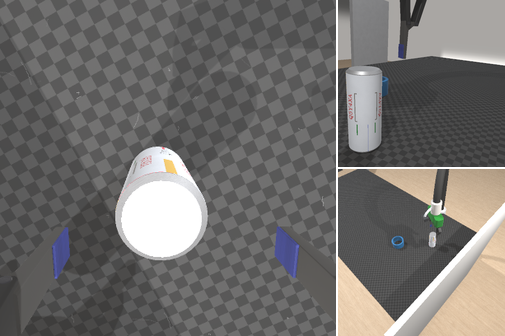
The segment joining the can at (161, 207) and the spot at (236, 146) has a length of 155 millimetres.
For the spot at (68, 66) versus the can at (161, 207), the deeper object is the spot at (68, 66).
The photo places the spot at (86, 313) at a depth of 332 millimetres.
